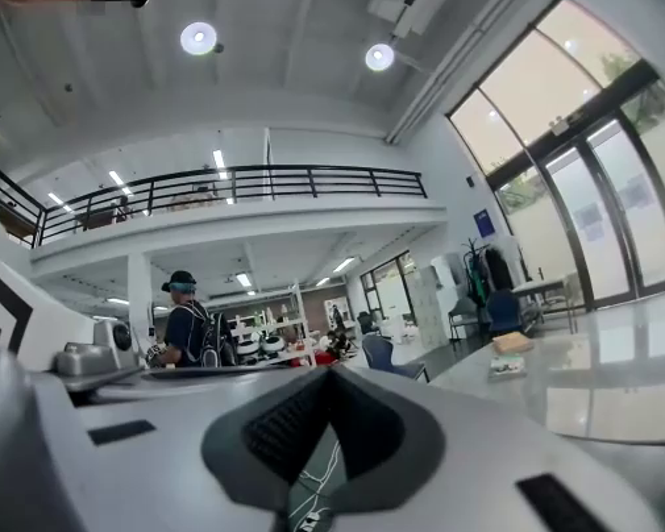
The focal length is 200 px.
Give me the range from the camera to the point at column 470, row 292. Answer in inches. 128.0 inches.
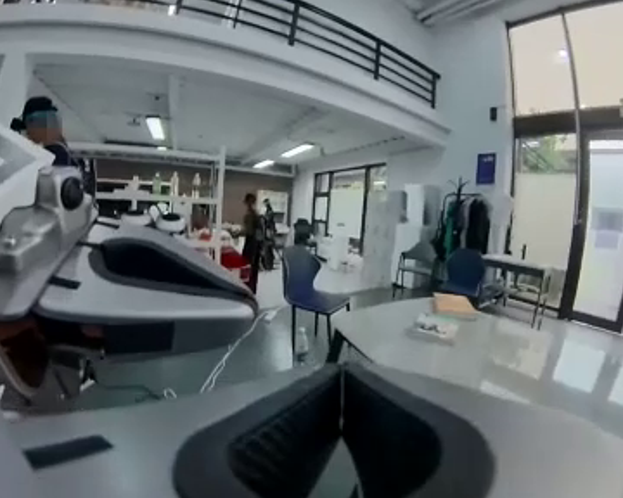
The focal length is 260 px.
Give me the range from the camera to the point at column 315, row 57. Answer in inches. 93.4 inches.
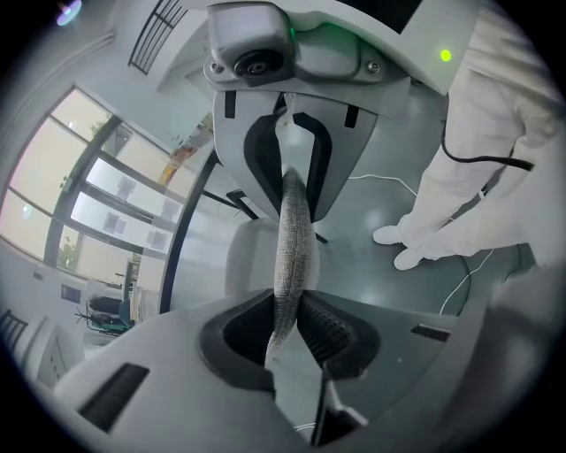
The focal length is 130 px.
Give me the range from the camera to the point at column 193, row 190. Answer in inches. 16.9 inches.
